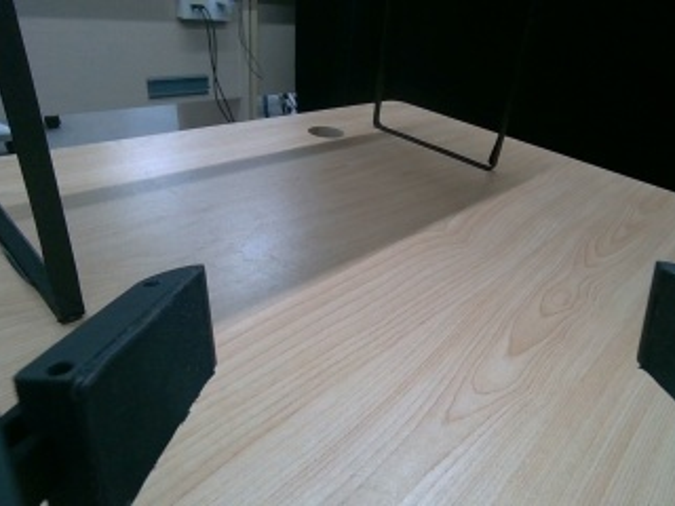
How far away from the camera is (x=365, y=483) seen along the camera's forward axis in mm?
226

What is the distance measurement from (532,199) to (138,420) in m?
0.586

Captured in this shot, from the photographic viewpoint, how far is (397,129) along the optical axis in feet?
2.608

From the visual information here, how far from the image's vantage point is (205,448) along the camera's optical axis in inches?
9.41

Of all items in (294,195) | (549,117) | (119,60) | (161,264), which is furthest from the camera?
(119,60)

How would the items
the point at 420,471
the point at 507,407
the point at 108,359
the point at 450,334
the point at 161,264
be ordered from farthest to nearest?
the point at 161,264, the point at 450,334, the point at 507,407, the point at 420,471, the point at 108,359

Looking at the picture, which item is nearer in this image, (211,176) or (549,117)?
(211,176)

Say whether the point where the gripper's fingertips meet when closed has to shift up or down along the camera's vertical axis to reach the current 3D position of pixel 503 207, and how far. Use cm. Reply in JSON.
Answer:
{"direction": "up", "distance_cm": 6.2}

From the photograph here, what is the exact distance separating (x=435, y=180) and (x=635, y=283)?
0.893ft

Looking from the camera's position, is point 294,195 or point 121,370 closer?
point 121,370

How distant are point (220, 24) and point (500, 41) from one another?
1.070m

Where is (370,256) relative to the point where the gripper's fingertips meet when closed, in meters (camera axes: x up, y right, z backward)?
(0.005, 0.011, -0.304)

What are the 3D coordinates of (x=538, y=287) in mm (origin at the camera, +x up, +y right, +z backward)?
(-31, 178, -391)

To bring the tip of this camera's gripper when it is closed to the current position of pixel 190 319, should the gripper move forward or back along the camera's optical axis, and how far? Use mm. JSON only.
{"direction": "back", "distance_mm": 27}

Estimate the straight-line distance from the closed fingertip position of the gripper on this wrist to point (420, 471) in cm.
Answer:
16.2

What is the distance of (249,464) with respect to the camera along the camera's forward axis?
23.2 cm

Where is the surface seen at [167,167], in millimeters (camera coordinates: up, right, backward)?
(100, -196, -553)

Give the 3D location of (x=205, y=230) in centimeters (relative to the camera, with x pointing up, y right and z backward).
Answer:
(2.0, -12.0, -43.4)

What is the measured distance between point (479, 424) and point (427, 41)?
1.169 m

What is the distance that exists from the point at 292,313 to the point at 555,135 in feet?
2.920

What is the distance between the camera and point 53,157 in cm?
55.0

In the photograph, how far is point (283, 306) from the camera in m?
0.345

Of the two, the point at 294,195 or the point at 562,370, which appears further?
the point at 294,195

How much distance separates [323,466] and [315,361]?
7.6 centimetres

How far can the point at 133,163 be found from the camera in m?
0.556

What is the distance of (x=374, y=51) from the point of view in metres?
1.427

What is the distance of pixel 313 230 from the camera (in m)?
0.450
